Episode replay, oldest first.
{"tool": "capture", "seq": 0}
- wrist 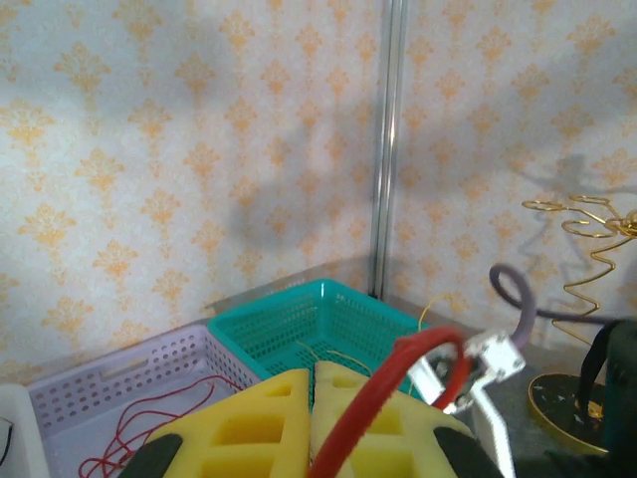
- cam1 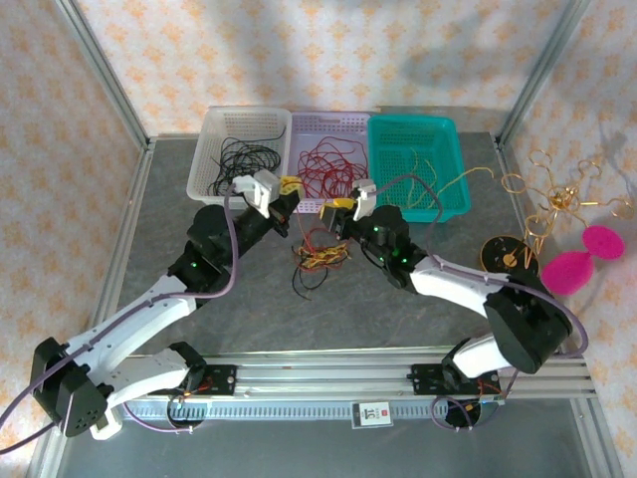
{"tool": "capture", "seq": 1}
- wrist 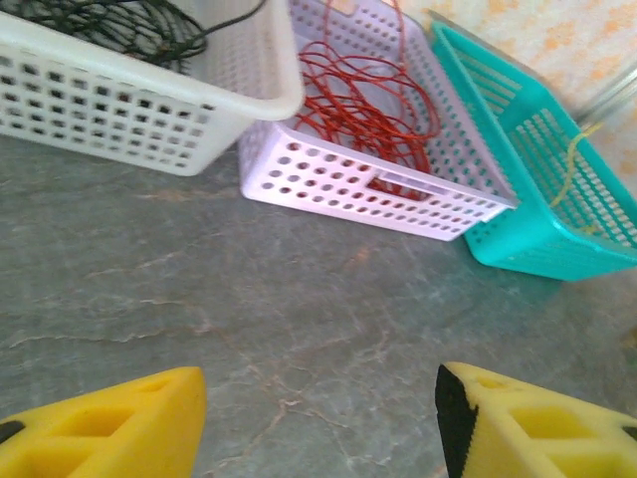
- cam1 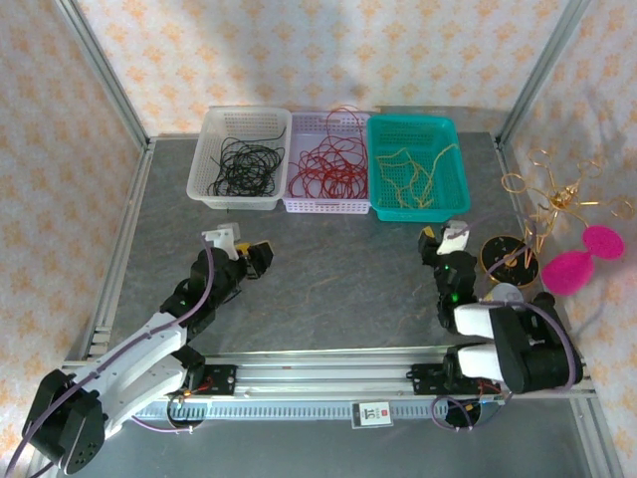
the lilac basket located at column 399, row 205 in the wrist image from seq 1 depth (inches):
13.6
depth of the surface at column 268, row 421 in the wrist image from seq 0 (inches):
2.8
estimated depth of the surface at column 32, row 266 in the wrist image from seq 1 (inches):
8.3
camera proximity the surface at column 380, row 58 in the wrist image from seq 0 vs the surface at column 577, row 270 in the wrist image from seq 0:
surface at column 577, row 270 in the wrist image from seq 0
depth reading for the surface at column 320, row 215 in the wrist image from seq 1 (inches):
13.6
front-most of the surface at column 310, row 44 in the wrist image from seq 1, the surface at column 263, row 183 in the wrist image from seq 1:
surface at column 263, row 183 in the wrist image from seq 1
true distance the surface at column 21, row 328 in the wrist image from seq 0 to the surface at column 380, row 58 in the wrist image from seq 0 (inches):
29.7
